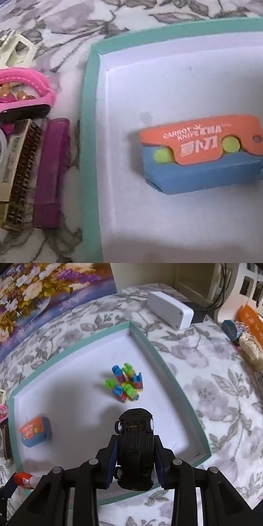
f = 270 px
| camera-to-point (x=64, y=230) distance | 16.4 centimeters |
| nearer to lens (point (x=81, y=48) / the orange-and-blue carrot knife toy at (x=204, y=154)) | the orange-and-blue carrot knife toy at (x=204, y=154) |
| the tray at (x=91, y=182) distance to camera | 14.8 centimeters |
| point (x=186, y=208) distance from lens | 14.9 centimeters |
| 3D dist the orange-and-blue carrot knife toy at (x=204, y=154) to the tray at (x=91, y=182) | 6.5 centimeters |
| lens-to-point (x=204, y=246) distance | 13.4 centimeters |
